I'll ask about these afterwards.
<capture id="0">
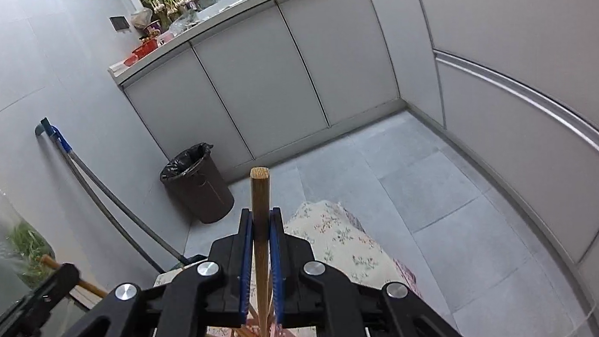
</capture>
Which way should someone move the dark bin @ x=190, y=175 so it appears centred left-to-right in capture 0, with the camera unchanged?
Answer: right
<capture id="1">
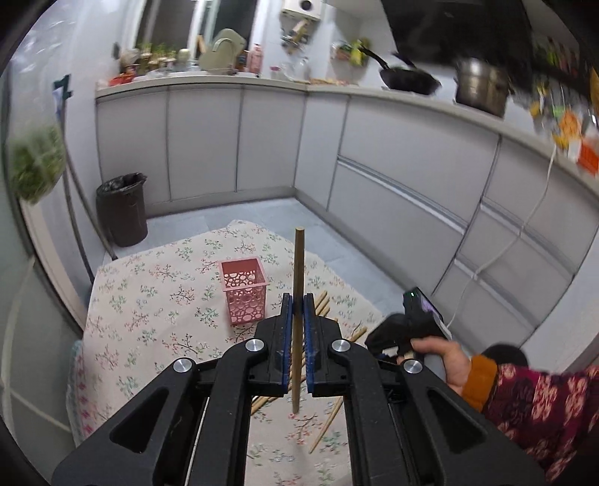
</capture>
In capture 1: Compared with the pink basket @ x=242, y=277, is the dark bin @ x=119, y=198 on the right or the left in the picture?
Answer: left
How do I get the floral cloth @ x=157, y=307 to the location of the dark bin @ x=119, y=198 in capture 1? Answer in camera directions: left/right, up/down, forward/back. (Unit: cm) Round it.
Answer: 50 left, 33 up, 38 forward
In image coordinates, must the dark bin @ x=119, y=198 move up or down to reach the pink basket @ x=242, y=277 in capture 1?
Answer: down
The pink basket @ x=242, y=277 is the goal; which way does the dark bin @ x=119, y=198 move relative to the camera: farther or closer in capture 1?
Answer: closer
